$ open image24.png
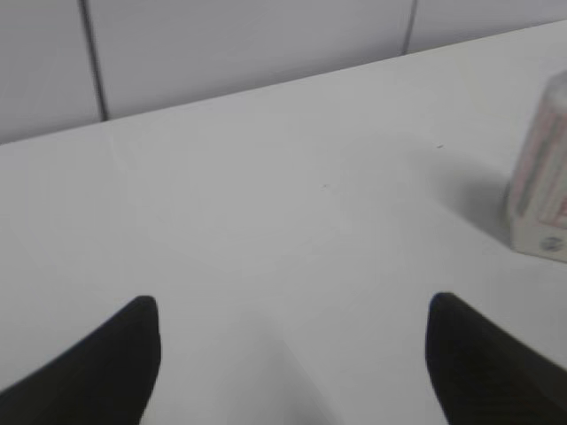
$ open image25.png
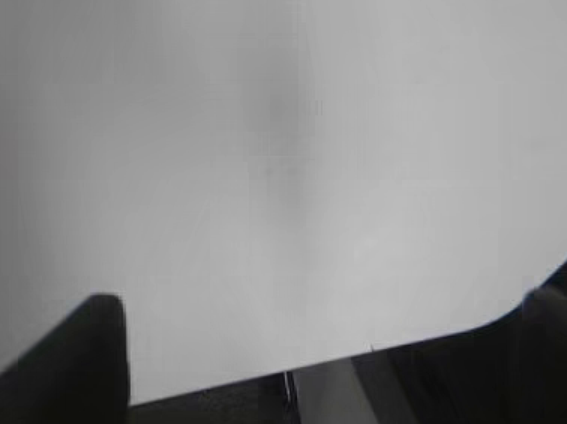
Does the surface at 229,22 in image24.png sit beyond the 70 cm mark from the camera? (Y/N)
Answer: N
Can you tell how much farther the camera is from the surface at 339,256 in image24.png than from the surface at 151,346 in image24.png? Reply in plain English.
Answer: Close to 13.7 cm.
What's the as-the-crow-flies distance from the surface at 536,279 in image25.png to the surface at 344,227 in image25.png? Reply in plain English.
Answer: 7.0 cm
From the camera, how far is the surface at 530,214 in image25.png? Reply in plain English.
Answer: Somewhere near 25.3 cm.
